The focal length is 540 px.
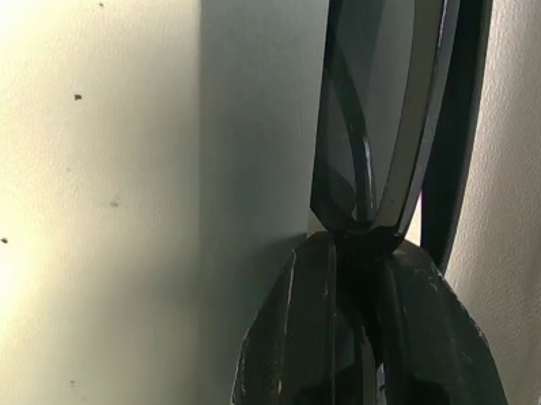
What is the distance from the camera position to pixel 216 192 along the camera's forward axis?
0.453 feet

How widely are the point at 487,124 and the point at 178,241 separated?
0.300 feet

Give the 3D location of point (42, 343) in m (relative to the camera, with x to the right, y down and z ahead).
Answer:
(-0.061, 0.038, 0.148)

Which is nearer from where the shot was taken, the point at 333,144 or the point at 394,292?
the point at 394,292

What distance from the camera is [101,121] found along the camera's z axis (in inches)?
5.14

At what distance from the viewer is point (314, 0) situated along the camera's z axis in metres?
0.11

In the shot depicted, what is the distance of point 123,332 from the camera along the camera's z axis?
0.504 feet

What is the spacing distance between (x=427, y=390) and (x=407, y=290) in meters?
0.02

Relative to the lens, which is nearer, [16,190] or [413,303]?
[413,303]

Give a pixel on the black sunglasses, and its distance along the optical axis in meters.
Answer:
[382,84], 0.106 meters

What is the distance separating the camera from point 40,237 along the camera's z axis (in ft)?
0.45

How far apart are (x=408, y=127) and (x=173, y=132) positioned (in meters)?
0.06

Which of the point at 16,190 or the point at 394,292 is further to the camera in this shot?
the point at 16,190

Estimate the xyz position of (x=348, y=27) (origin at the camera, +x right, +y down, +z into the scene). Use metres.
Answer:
(0.017, -0.037, 0.114)

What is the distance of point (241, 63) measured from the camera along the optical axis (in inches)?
4.74

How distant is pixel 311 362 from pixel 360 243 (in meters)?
0.04

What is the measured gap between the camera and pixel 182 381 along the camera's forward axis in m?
0.17

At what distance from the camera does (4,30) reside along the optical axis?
11.8cm
